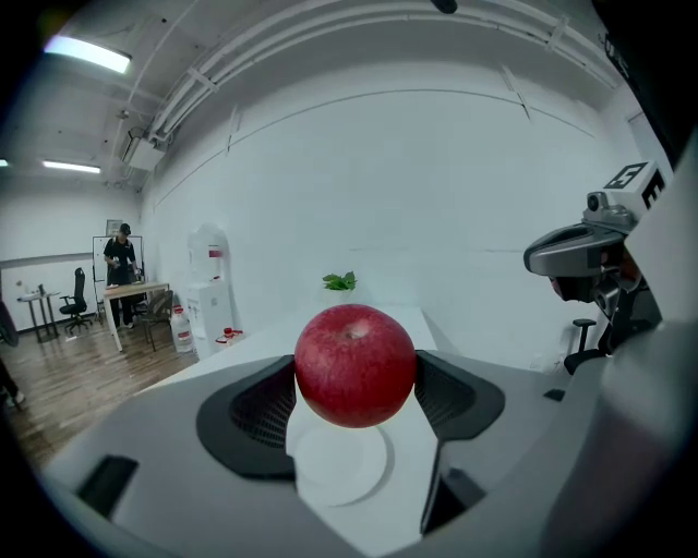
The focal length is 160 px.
[request] Guess how far the red apple at pixel column 354, row 366 is from the lens.
[reply] 63mm
[request] Give me the depth of the spot at column 366, row 217.
[reply] 889mm
[request] The spot at column 280, row 343 and the spot at column 444, row 376: which is further from the camera?
[reply] the spot at column 280, row 343
[request] checking depth order, the spot at column 266, row 340 or the spot at column 337, row 283 nearer the camera?
[reply] the spot at column 266, row 340
[request] How far off is the spot at column 416, row 230 from whoever took this picture?
[reply] 821mm
[request] how far away is the spot at column 307, row 376 from the camera in this shot
[reply] 68mm
[request] How far is it from the spot at column 416, row 230 over to the red apple at pixel column 354, row 366?
[reply] 879mm
[request] How far from the spot at column 280, row 343 is the spot at column 366, row 217?
[reply] 752mm
